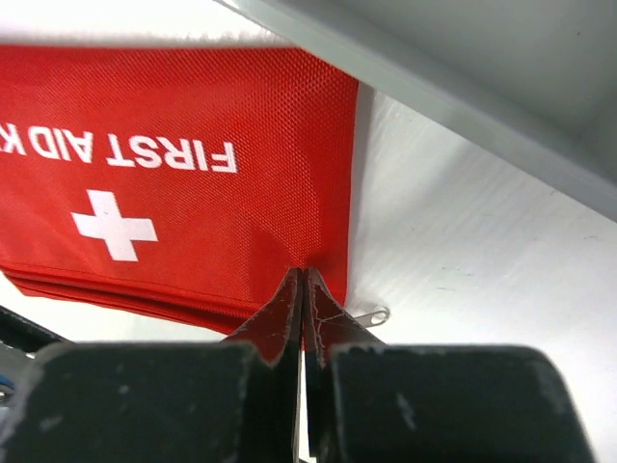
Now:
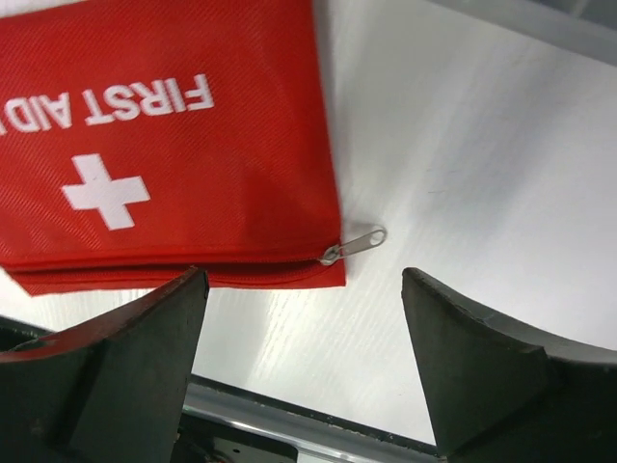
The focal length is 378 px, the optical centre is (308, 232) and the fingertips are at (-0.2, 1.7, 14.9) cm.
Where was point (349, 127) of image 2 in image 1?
[373, 217]
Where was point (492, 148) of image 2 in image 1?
[509, 263]
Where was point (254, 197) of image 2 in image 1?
[262, 260]
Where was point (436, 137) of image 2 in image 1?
[457, 242]
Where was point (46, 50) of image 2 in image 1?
[80, 89]
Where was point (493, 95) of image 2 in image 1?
[521, 216]
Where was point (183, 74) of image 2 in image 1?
[212, 139]
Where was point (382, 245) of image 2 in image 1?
[382, 325]
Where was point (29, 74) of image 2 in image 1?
[58, 108]
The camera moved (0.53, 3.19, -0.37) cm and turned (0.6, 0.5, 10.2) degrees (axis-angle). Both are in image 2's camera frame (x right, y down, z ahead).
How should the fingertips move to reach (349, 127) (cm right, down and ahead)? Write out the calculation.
In image 1: (373, 217)
Lens distortion: small
Corrected for the turn = (373, 217) rotated by (-0.6, -0.5, -10.2) degrees = (366, 210)
Parallax in y = 210 − 127 = 83 px
Pixels from centre = 210 − 232 = -22 px
Depth = (focal length × move down − pixels from centre × move ahead) / parallax = (378 × 3.19 − (-22) × (-0.37)) / 83 = (1205.82 − 8.14) / 83 = 1197.68 / 83 = 14.4 cm
Right of the camera = (x − centre x) × depth / focal length = (349 − 308) × 14.4 / 378 = 1.6 cm
Down from the camera = (y − centre y) × depth / focal length = (127 − 232) × 14.4 / 378 = -4.0 cm
Offset = (right, down, depth) − fingertips = (1.6, -4.0, 14.4) − (-0.2, 1.7, 14.9) = (1.8, -5.7, -0.5) cm
Is that point where the fingertips would close? no
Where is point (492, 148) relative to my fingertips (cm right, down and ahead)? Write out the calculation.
In image 1: (509, 263)
Lens distortion: small
Corrected for the turn = (509, 263) rotated by (-0.6, -0.5, -10.2) degrees = (508, 231)
Parallax in y = 231 − 148 = 83 px
Pixels from centre = 231 − 232 = -1 px
Depth = (focal length × move down − pixels from centre × move ahead) / parallax = (378 × 3.19 − (-1) × (-0.37)) / 83 = (1205.82 − 0.37) / 83 = 1205.45 / 83 = 14.5 cm
Right of the camera = (x − centre x) × depth / focal length = (492 − 308) × 14.5 / 378 = 7.1 cm
Down from the camera = (y − centre y) × depth / focal length = (148 − 232) × 14.5 / 378 = -3.2 cm
Offset = (right, down, depth) − fingertips = (7.1, -3.2, 14.5) − (-0.2, 1.7, 14.9) = (7.3, -4.9, -0.4) cm
Is that point where the fingertips would close? no
